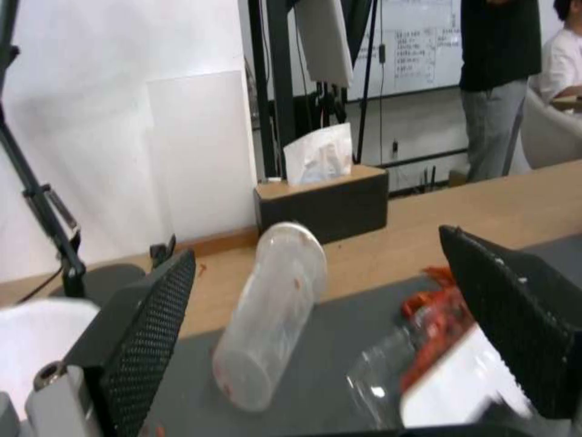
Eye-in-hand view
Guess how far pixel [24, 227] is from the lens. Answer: 595 millimeters
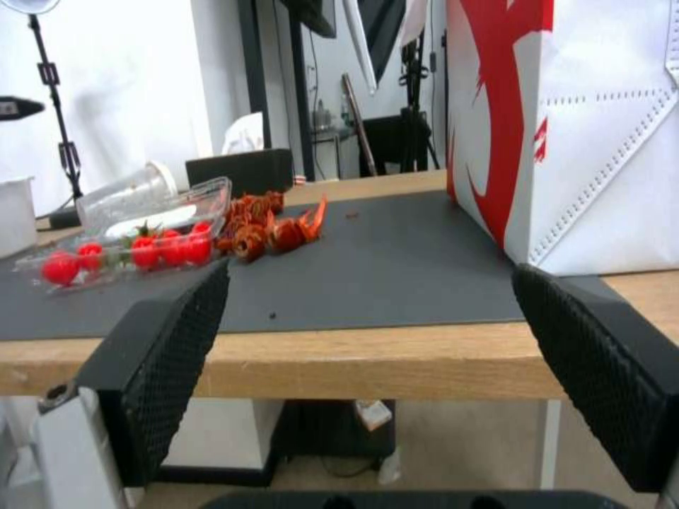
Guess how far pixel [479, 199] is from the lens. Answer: 340 millimeters
